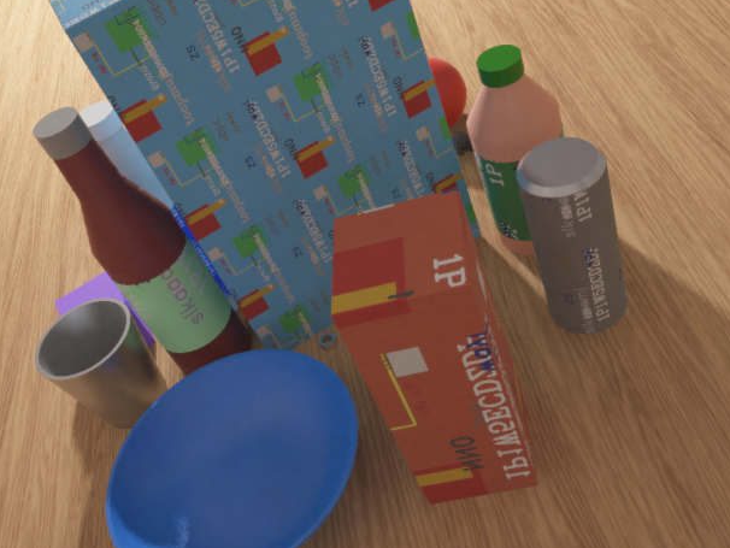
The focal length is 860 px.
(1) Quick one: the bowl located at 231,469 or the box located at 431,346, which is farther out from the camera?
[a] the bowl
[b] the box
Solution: a
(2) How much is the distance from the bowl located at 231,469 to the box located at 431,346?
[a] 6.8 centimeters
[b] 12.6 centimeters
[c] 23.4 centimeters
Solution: c
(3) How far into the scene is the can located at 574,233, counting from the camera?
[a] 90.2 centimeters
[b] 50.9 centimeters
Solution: b
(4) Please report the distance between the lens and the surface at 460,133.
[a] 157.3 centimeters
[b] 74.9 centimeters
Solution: b
